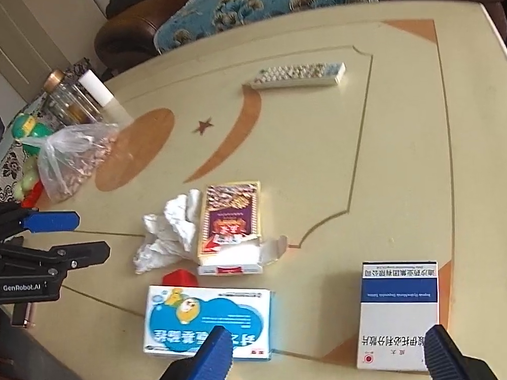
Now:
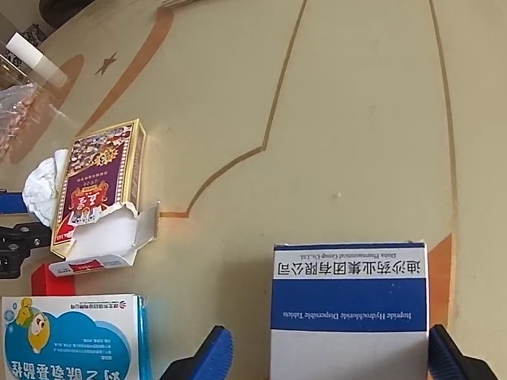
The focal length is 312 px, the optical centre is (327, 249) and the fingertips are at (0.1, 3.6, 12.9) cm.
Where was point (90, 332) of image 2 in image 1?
[234, 311]
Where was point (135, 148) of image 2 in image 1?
[259, 200]
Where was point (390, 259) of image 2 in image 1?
[420, 269]
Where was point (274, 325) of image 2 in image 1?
[362, 300]
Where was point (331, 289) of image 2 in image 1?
[393, 283]
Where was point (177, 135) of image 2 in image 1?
[284, 195]
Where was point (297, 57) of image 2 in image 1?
[364, 150]
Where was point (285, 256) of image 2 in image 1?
[368, 267]
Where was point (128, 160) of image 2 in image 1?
[257, 208]
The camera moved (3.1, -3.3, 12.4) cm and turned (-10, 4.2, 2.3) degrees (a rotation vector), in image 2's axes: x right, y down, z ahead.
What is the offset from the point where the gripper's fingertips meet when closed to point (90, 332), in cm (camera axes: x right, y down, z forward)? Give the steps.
Same point in image 1: (234, 311)
Lens distortion: too large to triangulate
Depth: about 12.7 cm
Right of the camera: about -12.7 cm
Down from the camera: about 4.5 cm
Offset = (right, down, depth) - fingertips = (-12.7, 4.5, 12.7) - (0.1, 3.6, 12.9) = (-12.8, 0.9, -0.2) cm
If I closed now, would that point be between the fingertips? no
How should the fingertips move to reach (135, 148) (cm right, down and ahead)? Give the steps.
Same point in image 1: (259, 200)
Lens distortion: too large to triangulate
Depth: about 17.0 cm
Right of the camera: about -12.7 cm
Down from the camera: about -6.7 cm
Offset = (right, down, depth) - fingertips = (-12.7, -6.7, 17.0) - (0.1, 3.6, 12.9) = (-12.8, -10.3, 4.1) cm
If I closed now, would that point be between the fingertips? no
